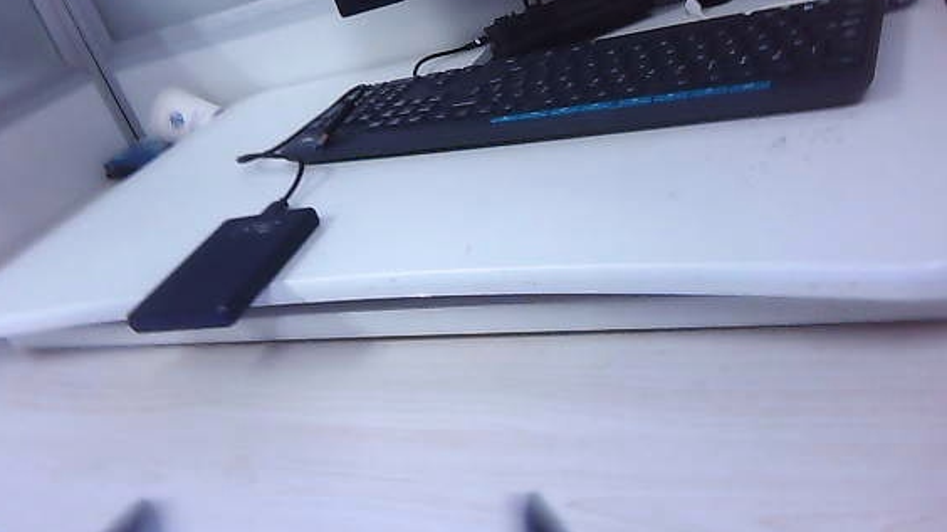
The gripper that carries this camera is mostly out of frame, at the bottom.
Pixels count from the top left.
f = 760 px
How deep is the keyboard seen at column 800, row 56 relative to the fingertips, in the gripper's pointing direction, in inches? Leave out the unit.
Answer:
14.8
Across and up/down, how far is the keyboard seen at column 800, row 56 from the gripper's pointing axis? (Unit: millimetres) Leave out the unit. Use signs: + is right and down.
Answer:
(+225, +76)
